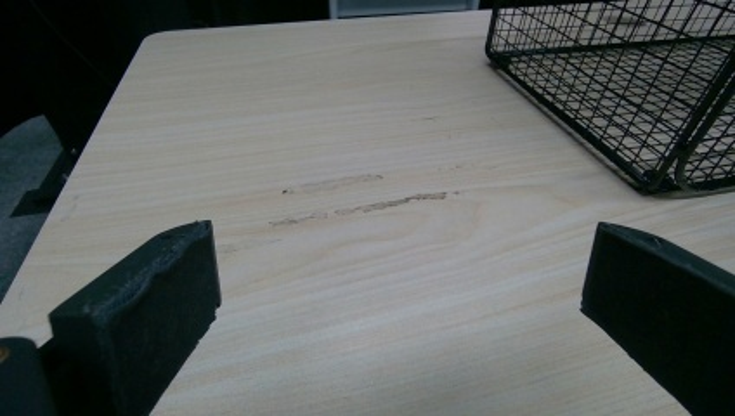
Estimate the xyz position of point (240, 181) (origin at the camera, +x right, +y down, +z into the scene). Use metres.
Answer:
(-0.074, -0.015, 0.221)

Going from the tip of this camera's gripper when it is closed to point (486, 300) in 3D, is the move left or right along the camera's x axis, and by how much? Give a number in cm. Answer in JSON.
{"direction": "right", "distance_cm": 3.9}

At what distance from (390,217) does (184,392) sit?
0.12 meters

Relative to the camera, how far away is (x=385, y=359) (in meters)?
0.14

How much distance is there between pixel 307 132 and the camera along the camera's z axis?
0.26 m

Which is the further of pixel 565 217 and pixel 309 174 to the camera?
pixel 309 174

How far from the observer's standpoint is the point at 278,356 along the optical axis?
139 mm

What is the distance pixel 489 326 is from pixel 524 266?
3.9 cm

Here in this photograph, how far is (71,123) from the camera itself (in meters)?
1.10

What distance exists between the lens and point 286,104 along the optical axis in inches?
11.68

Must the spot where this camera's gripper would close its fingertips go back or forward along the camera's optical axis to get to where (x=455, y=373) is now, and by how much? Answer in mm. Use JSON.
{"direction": "forward", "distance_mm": 20}

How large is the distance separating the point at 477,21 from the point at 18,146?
1.61 m

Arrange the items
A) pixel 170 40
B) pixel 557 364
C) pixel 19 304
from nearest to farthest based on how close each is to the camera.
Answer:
pixel 557 364
pixel 19 304
pixel 170 40

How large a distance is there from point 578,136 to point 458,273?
0.16 meters

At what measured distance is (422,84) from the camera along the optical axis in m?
0.33

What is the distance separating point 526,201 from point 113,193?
23.3 centimetres

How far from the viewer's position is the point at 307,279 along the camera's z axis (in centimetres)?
16.6

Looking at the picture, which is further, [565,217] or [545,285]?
[565,217]

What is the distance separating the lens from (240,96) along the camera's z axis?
1.018ft

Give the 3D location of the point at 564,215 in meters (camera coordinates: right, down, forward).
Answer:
(0.104, 0.004, 0.195)

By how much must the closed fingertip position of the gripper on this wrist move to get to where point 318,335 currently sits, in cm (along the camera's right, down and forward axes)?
(-2.9, 4.3, 3.3)

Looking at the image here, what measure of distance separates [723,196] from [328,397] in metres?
0.23

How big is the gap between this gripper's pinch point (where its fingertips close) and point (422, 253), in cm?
6.7

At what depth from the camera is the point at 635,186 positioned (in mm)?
213

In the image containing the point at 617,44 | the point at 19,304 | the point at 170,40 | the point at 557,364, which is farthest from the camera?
the point at 170,40

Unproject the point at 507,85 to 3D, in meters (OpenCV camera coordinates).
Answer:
(0.122, -0.105, 0.322)

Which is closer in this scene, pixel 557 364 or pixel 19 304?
pixel 557 364
